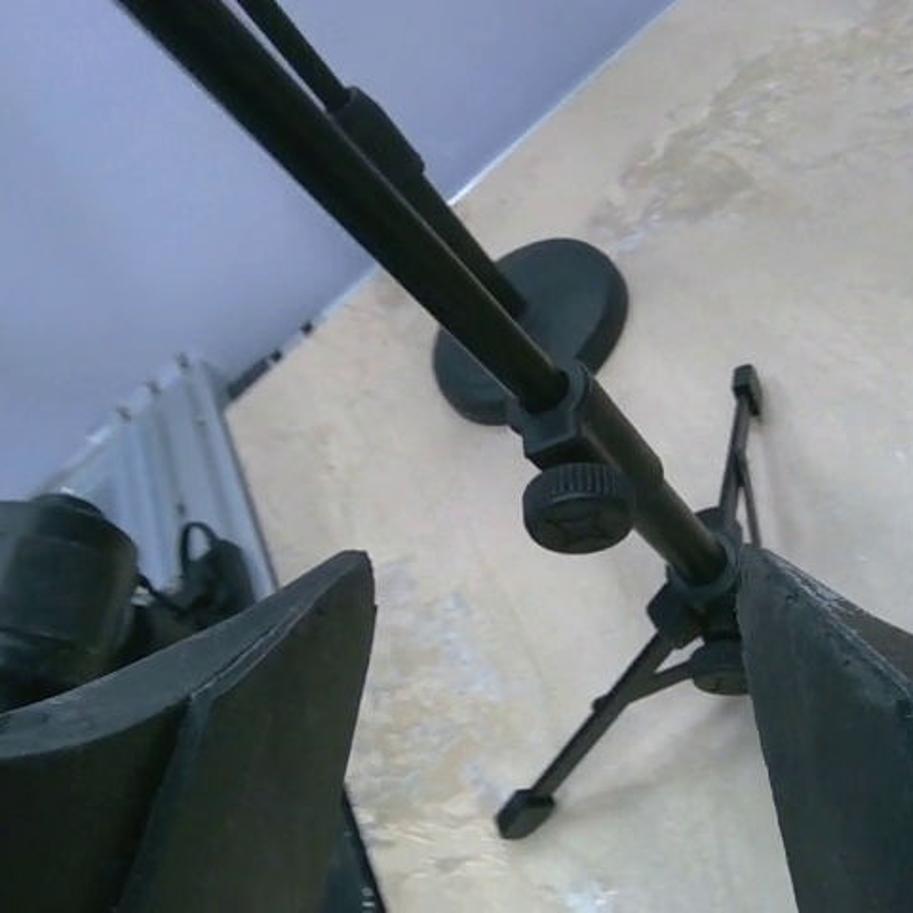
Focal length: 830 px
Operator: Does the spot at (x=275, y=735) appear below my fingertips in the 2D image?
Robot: yes
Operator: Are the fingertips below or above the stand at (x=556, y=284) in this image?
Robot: below
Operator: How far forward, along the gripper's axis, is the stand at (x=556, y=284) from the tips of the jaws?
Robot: about 10.6 in
